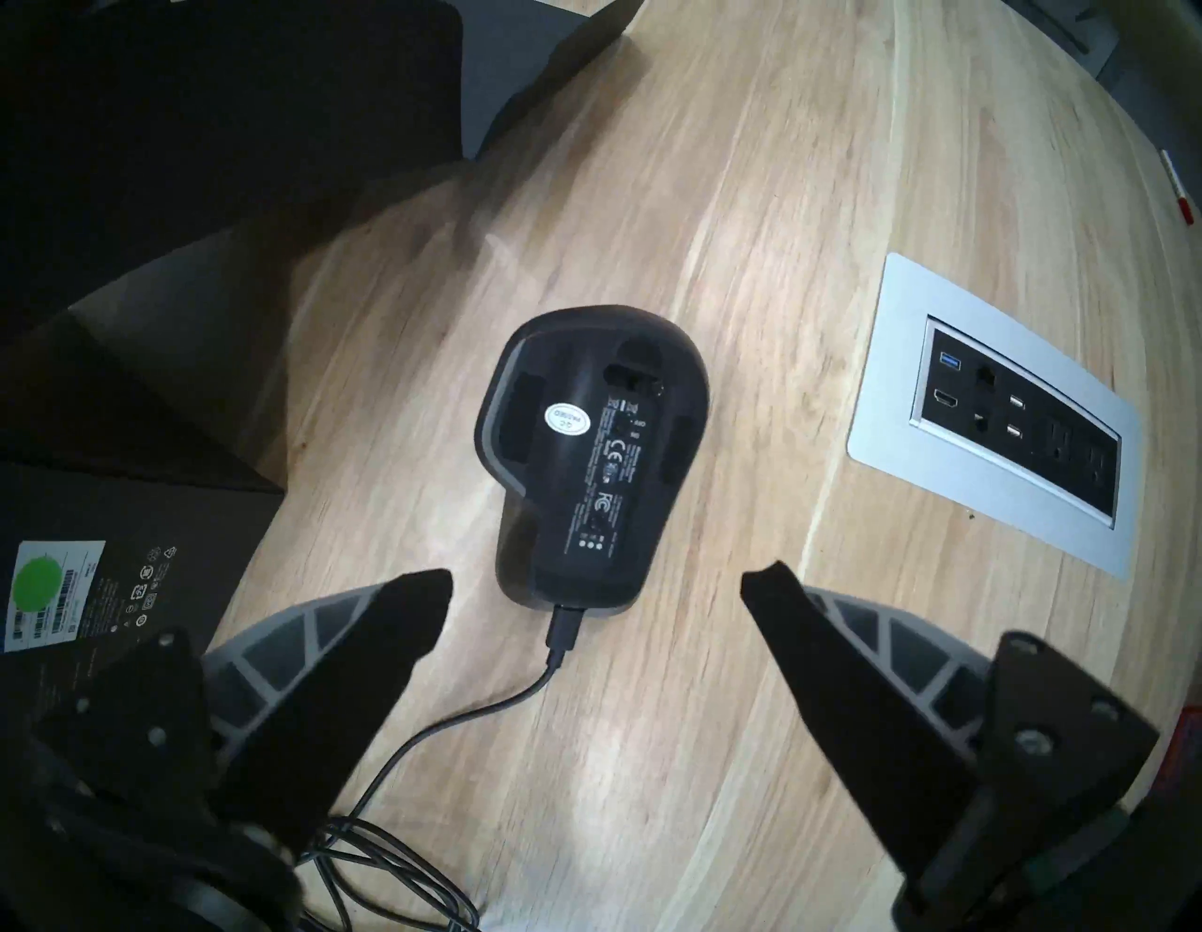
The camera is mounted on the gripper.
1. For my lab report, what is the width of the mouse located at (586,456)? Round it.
8 centimeters
